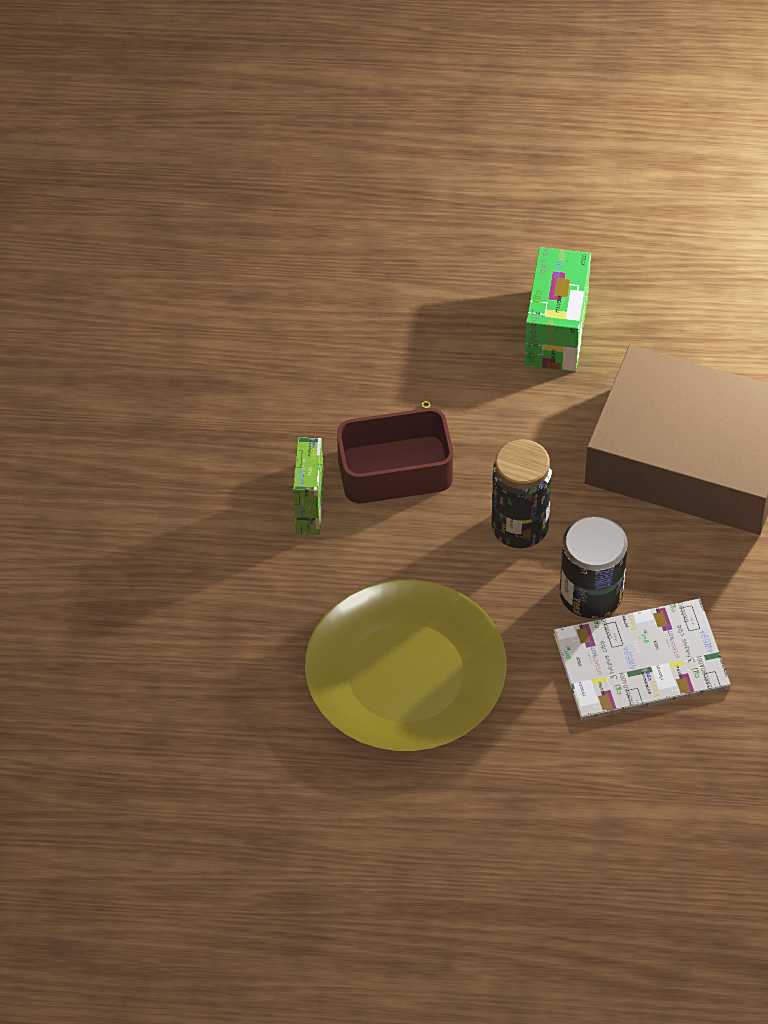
Prompt: Tell me how far into the scene the bin at <395, 455> sits, measured from the camera. Answer in m.
Response: Around 3.64 metres.

Prompt: What's the range from the camera to the jar at <521, 494> (m)?
Response: Close to 3.46 metres.

Prompt: In this picture, how far from the camera is the box at <557, 309> (m)?
Response: Estimated at 3.65 metres.

Prompt: How far away from the viewer does the book at <641, 659> sit (m)?
Response: I'd say 3.46 metres.

Prompt: Tell me how far into the scene the spot at pixel <451, 456> sits, measured from the camera. Answer in m.
Response: Depth: 3.57 metres.

Prompt: The bin at <395, 455> and the spot at pixel <451, 456>: distance (m)?
Response: Roughly 0.09 metres.

